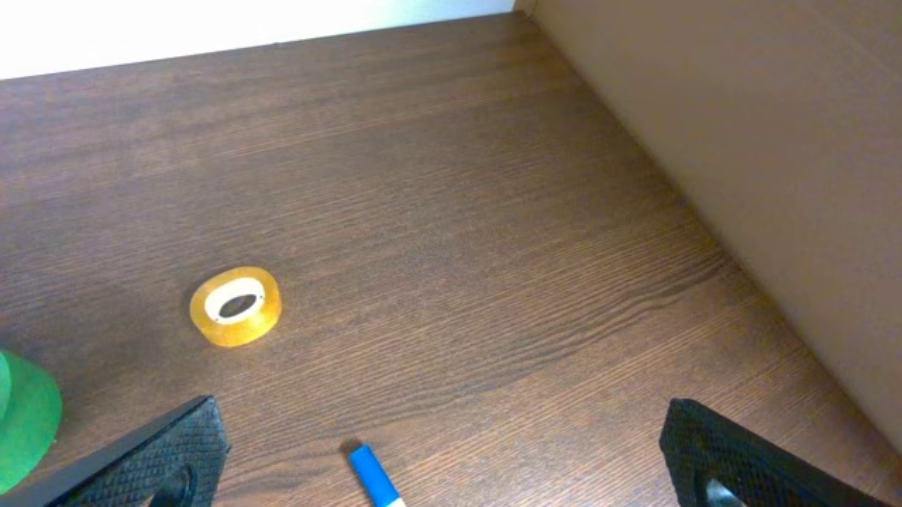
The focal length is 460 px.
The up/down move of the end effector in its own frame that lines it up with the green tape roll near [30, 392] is 10.9 cm down.
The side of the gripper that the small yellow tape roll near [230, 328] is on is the left.
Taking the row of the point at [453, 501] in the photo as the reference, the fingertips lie above it.
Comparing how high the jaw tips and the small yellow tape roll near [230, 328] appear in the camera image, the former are lower.
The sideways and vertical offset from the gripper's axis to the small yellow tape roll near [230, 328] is 14.9 cm to the left and 10.6 cm down.
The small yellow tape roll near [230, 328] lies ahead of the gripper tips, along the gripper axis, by 18.8 cm.
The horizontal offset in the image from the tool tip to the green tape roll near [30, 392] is 23.8 cm to the left.
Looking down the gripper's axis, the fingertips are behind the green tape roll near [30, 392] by 12.8 cm.
